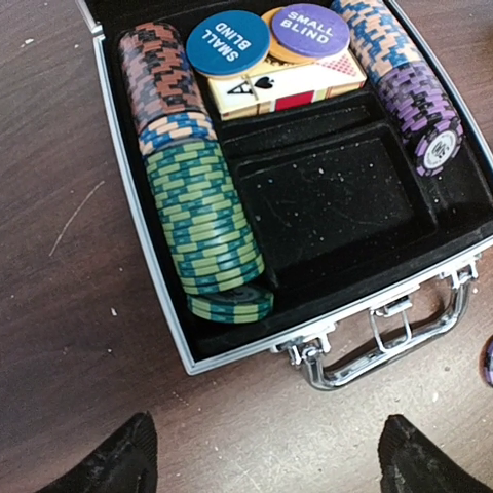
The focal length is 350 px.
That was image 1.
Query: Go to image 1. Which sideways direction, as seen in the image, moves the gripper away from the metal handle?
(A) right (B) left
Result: B
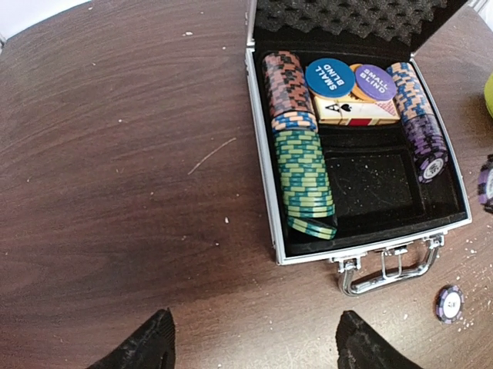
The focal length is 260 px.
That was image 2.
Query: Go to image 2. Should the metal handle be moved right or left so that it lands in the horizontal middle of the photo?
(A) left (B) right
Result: A
